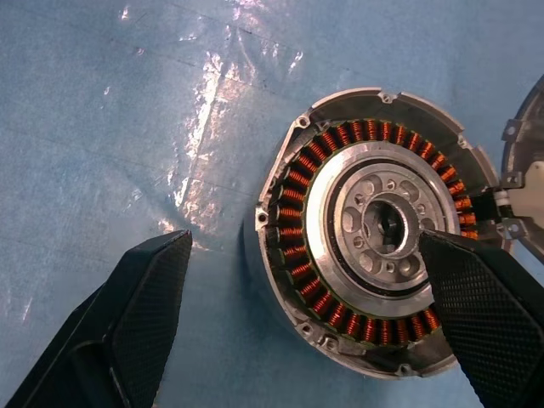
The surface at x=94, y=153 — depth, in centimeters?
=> about 12.0 centimeters
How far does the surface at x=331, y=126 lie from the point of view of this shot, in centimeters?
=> about 12.7 centimeters
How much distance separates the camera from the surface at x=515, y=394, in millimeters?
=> about 65 millimeters
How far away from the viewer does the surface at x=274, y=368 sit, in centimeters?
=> about 12.6 centimeters
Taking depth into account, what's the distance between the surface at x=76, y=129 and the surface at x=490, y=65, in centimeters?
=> about 21.2 centimeters
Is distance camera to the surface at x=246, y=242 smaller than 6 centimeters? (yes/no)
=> no
